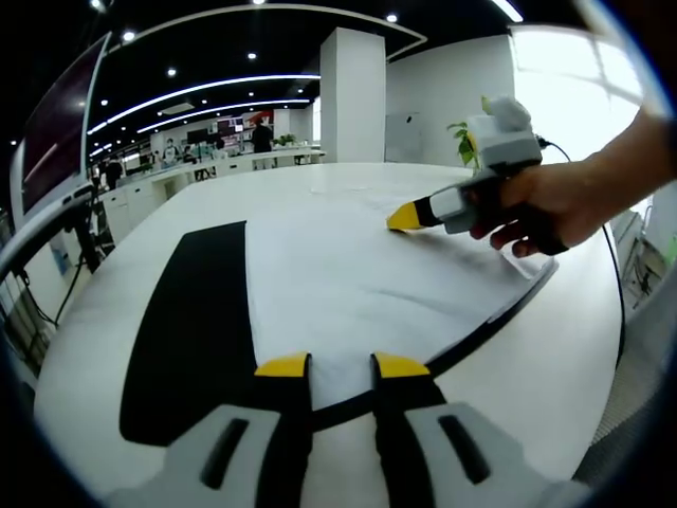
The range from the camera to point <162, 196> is 1.89 m.
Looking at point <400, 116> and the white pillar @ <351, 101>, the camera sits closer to the white pillar @ <351, 101>.
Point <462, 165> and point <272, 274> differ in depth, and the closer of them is point <272, 274>.
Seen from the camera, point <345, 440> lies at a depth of 0.08 m.
